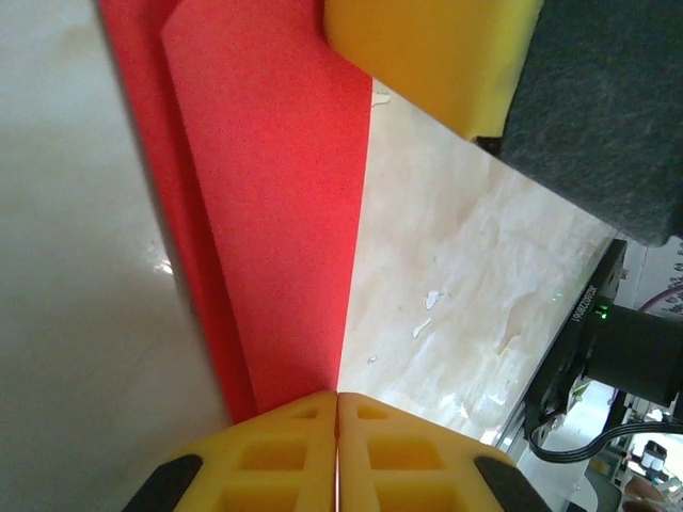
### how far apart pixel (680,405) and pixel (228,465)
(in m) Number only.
0.335

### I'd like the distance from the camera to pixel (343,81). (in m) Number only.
0.080

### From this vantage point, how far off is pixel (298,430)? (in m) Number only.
0.072

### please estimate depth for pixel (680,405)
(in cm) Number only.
27.8

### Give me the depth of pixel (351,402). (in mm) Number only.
84

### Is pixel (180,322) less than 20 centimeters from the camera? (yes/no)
Yes

